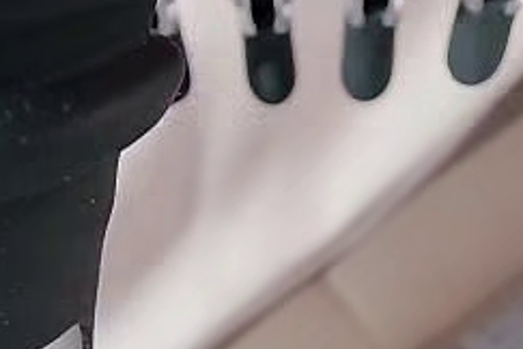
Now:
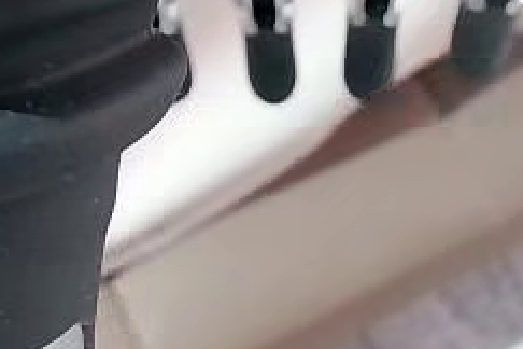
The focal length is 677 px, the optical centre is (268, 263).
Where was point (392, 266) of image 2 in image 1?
out of view
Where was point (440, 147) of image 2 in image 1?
out of view
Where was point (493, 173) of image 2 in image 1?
out of view
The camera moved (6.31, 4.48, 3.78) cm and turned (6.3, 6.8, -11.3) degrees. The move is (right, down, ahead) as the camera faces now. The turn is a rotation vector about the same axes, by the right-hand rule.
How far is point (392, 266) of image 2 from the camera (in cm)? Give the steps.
Match in image 1: out of view, so can't triangulate
Depth ≈ 38.5 cm
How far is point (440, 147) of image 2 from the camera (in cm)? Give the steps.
Match in image 1: out of view, so can't triangulate
Depth ≈ 40.0 cm
